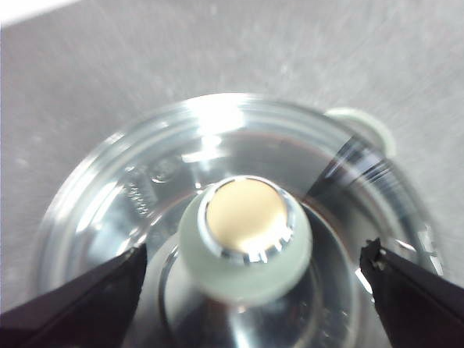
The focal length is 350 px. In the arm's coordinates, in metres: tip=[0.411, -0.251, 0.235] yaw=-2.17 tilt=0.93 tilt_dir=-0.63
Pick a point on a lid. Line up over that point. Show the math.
Lid: pixel (126, 197)
Going straight down, the gripper lands at: (252, 293)
Error right in the image ≈ -0.090 m
Error up in the image ≈ 0.081 m
Image right, in the arm's axes = (cos(yaw), sin(yaw)) = (cos(-2.17), sin(-2.17)) = (-0.564, -0.826)
Image up, in the arm's axes = (-sin(yaw), cos(yaw)) = (0.826, -0.564)
Move = error right × image right + error up × image up = -0.090 × (-0.564, -0.826) + 0.081 × (0.826, -0.564) = (0.118, 0.029) m
New position = tip + move = (0.411, -0.251) + (0.118, 0.029) = (0.529, -0.222) m
Length of the move = √(0.118² + 0.029²) = 0.122 m
Lined up already (within 0.02 m)? 0.122 ≥ 0.02, so no
